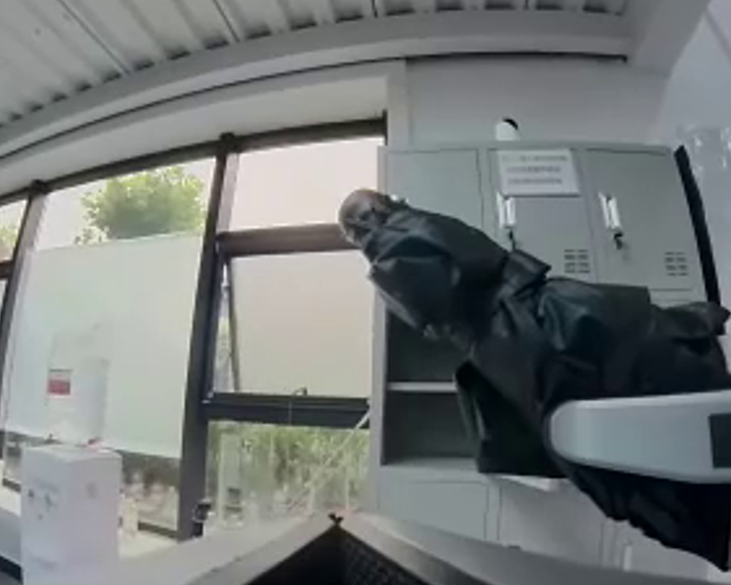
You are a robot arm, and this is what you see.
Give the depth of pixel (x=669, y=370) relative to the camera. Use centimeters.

14.6 centimeters

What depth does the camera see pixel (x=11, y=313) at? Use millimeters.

2140 millimeters

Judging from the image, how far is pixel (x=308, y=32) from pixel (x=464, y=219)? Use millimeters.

1468 millimeters

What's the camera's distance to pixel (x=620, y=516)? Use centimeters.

14.6 centimeters

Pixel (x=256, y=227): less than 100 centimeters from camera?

no

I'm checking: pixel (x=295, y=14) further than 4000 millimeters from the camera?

no

